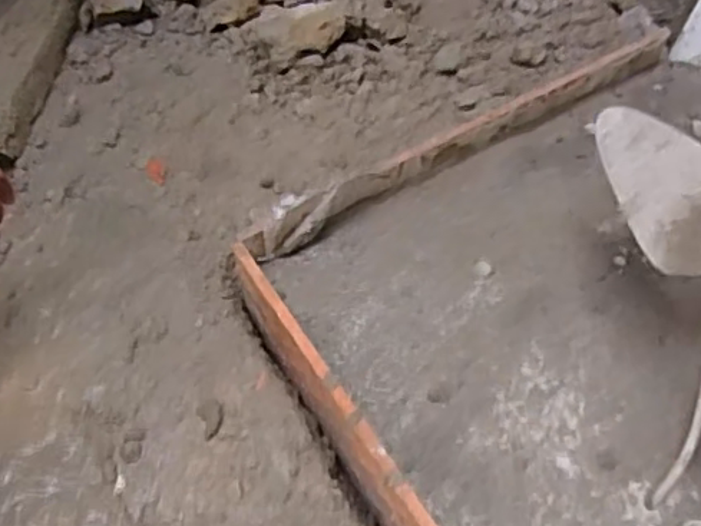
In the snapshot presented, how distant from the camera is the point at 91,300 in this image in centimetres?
68.8

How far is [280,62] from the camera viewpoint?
2.764 feet

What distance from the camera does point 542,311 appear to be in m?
0.655

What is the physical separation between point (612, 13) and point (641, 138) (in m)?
0.347

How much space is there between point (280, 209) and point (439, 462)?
0.237 metres

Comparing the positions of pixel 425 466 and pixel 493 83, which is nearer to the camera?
pixel 425 466

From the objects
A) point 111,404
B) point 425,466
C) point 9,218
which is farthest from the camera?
point 9,218

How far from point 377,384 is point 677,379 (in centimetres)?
23.3

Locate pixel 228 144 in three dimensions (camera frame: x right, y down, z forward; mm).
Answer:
(-123, -121, 801)

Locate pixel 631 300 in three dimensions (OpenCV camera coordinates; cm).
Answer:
(23.4, 3.0, 66.4)

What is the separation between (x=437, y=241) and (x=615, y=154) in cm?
17.0

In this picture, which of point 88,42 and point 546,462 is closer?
point 546,462

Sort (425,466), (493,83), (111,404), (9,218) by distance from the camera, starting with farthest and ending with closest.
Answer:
(493,83) → (9,218) → (111,404) → (425,466)

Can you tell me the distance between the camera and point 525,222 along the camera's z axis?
713 millimetres

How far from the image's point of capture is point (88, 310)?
26.86 inches

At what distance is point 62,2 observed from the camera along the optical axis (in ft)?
2.848

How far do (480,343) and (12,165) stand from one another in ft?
1.544

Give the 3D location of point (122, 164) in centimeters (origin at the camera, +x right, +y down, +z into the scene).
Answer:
(-22.2, -9.7, 77.6)

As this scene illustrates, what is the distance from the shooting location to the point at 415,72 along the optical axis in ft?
2.770

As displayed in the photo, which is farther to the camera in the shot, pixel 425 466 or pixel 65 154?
pixel 65 154

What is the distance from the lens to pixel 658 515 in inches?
21.95

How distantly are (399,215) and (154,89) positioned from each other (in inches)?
12.27

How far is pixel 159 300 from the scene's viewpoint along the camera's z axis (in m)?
0.689
